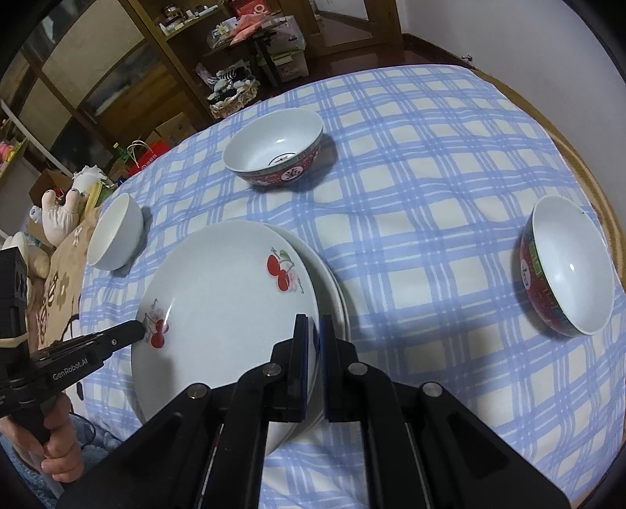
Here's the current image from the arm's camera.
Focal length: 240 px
Q1. Which one is more distant from the lens: the spot at pixel (325,286) or the spot at pixel (407,194)? Answer in a sentence.
A1. Out of the spot at pixel (325,286) and the spot at pixel (407,194), the one further from the camera is the spot at pixel (407,194).

Q2. What's the distance to the spot at pixel (366,239) from the camera position? Answer in a sentence.
A2. The distance from the camera to the spot at pixel (366,239) comes out to 185 millimeters.

Q3. What's the distance to the spot at pixel (303,397) from the camera position? Answer in a sentence.
A3. The depth at the spot at pixel (303,397) is 68 millimeters.

Q4. Please compare the spot at pixel (296,78) and the spot at pixel (370,190) and say which is nearer to the camera. Answer in a sentence.
A4. Comparing how far the spot at pixel (296,78) and the spot at pixel (370,190) are from the camera, the nearer is the spot at pixel (370,190).

